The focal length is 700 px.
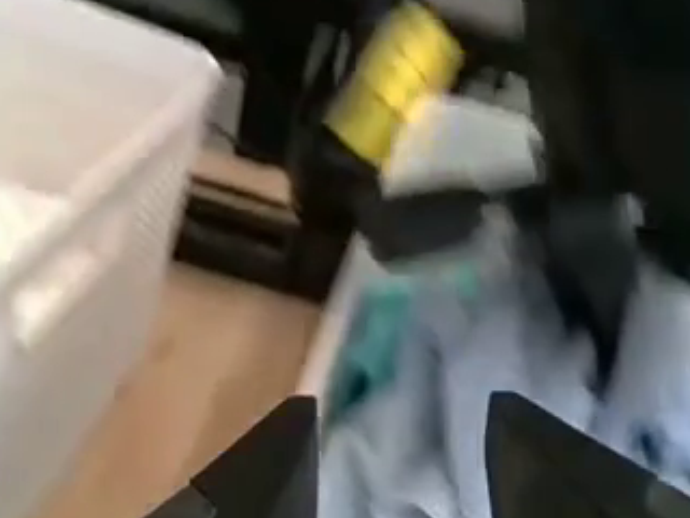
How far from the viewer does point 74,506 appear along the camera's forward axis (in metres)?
0.383

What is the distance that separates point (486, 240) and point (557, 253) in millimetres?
23

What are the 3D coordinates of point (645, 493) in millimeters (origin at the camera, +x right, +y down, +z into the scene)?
(31, 24, 71)

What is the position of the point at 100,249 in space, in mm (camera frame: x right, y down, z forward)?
(-103, -4, 291)

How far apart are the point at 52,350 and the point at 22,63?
0.199m

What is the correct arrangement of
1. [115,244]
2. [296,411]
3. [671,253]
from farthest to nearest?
[115,244], [671,253], [296,411]

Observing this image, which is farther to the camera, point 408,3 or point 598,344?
point 408,3

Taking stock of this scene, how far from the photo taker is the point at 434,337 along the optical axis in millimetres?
216

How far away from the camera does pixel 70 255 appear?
260 mm

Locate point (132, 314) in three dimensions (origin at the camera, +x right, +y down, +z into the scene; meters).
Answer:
(-0.120, 0.032, 0.392)

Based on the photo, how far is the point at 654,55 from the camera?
0.190 m

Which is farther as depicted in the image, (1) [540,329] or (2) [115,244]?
(2) [115,244]

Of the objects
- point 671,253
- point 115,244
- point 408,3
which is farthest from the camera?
point 408,3

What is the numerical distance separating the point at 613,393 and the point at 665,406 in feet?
0.053

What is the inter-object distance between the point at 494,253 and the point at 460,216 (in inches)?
0.65

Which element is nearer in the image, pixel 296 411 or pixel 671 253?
pixel 296 411

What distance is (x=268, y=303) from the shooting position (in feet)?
1.846

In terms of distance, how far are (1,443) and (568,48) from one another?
25.4cm

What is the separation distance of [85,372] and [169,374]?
134 mm

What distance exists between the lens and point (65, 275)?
0.267 meters

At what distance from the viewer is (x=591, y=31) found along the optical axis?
0.666 feet

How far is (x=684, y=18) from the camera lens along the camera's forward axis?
0.599 feet

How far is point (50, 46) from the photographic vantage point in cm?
39.3
